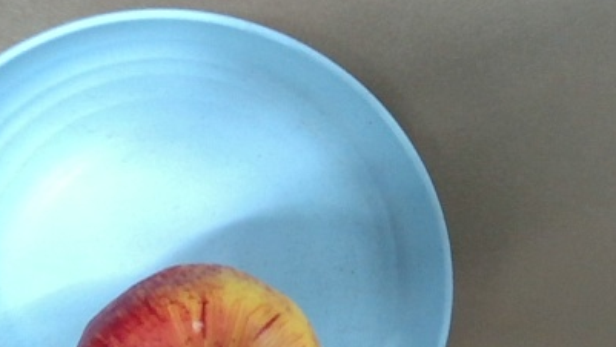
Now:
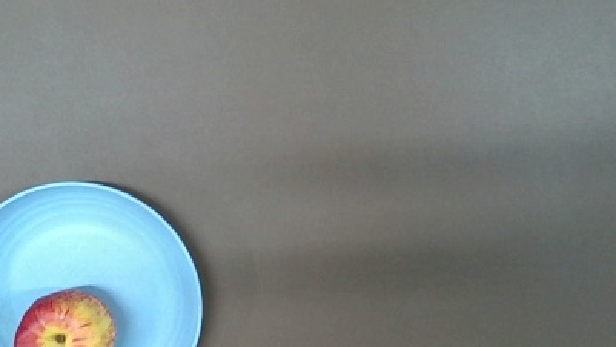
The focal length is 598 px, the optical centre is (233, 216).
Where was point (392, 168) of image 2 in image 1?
out of view
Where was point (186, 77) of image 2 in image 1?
out of view
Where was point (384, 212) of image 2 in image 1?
out of view
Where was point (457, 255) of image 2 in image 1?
out of view
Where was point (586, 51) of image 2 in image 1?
out of view
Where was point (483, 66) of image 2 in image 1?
out of view
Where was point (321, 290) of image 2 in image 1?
out of view
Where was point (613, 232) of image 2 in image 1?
out of view
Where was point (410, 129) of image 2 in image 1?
out of view
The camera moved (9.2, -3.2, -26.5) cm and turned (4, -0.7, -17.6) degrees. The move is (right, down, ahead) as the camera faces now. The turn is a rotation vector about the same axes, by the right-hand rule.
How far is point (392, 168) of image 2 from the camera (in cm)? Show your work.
In image 1: out of view, so can't triangulate
Estimated depth ≈ 47.8 cm
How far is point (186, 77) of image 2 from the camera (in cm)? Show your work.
In image 1: out of view, so can't triangulate
Estimated depth ≈ 46.7 cm
